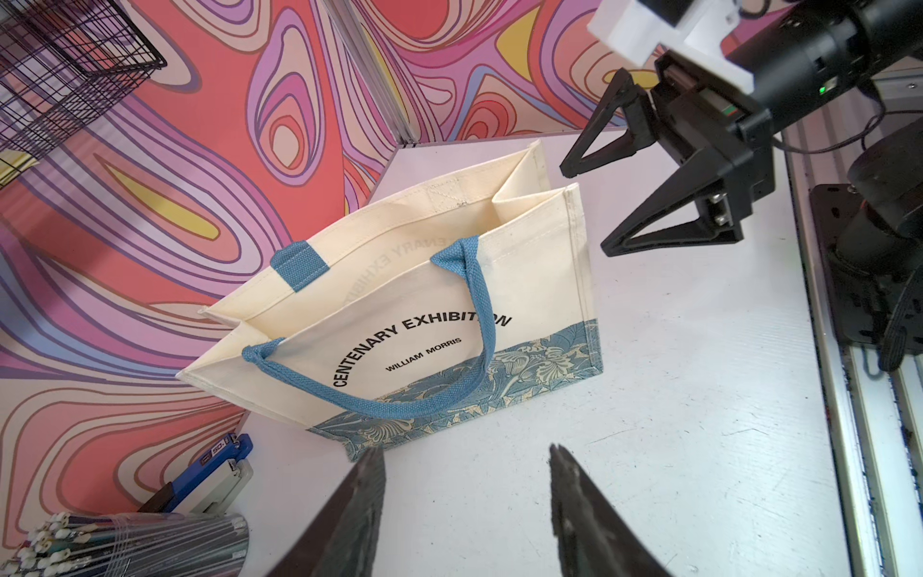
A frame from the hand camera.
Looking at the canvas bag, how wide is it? 0.327 m
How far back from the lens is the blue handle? 0.227 m
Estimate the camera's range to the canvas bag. 0.271 m
